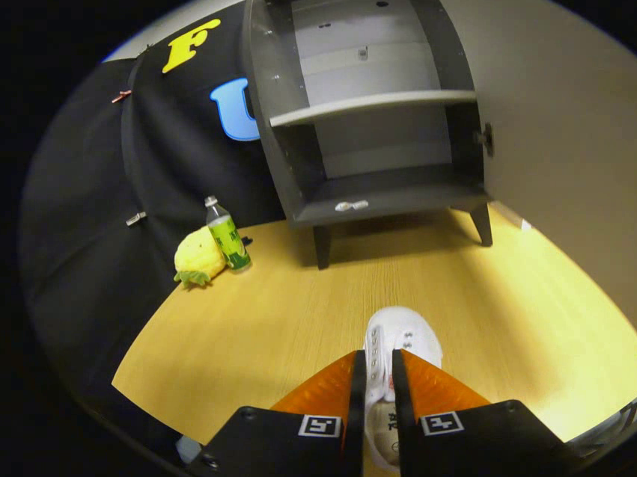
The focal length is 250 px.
Out of the shoe cabinet at pixel (370,106) and point (282,311), which one is the farther away? Use a full sentence.
Comparing point (282,311) and the shoe cabinet at pixel (370,106), the more distant object is point (282,311).
What's the depth of the tabletop at pixel (281,323) in this frame? Use a full sentence.
Judging by eye, the tabletop at pixel (281,323) is 36.8 cm from the camera.
What distance separates point (495,256) from the camera? Use a full sentence.
Point (495,256) appears at a camera distance of 35.3 cm.
Can you estimate how far point (469,138) is from the tabletop at pixel (281,323)? Use a full sentence.
The vector from the tabletop at pixel (281,323) to point (469,138) has a length of 51.4 cm.
